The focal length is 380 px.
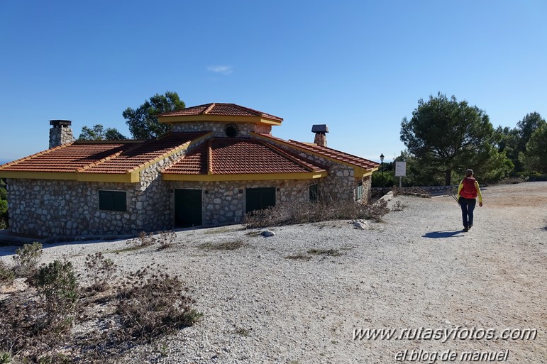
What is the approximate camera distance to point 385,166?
33.4 meters

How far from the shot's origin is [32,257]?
26.9 ft

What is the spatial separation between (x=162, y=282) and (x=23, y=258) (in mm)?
3598

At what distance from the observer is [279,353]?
4.10 m

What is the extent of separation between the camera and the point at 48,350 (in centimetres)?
426

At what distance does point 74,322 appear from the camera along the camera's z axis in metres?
4.91

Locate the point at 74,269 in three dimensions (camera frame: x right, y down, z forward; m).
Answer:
(-3.93, 1.72, 7.58)

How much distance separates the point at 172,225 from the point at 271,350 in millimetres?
10929

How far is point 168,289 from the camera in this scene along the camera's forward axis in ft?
17.8

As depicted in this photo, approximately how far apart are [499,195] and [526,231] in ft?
37.1

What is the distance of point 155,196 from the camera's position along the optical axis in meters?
13.8

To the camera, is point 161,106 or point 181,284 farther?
point 161,106

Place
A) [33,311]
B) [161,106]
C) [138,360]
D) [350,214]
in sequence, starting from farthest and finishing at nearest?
1. [161,106]
2. [350,214]
3. [33,311]
4. [138,360]

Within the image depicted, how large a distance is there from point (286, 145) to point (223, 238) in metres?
8.11

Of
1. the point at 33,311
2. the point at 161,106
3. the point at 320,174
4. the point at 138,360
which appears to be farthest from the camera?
the point at 161,106

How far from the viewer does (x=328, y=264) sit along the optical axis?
718 cm

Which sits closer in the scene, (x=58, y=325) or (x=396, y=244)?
(x=58, y=325)

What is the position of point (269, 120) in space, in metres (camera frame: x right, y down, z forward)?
(-0.17, -2.97, 18.52)

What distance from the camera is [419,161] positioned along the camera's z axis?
2853 centimetres

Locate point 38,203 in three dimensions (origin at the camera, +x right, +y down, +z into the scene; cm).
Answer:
(-897, 81, 1466)

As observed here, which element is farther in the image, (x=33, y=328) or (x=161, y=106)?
(x=161, y=106)

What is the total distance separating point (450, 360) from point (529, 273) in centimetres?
379

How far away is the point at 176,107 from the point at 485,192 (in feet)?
77.2
